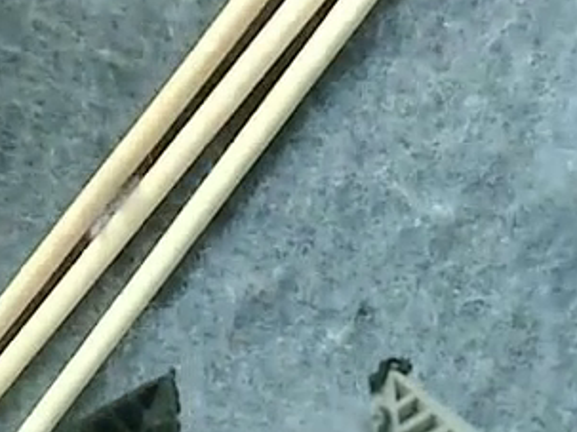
**what depth is the surface at (351, 107) at**
The surface at (351, 107) sits about 16.5cm away.

**Distance of the surface at (59, 341) from the lens?**
Looks like 17.7cm.

**Would you say the surface at (174, 292) lies more than 10cm from where the camera is?**
yes

**what is distance of the surface at (12, 396) to the camera**
Maybe 18.0cm.

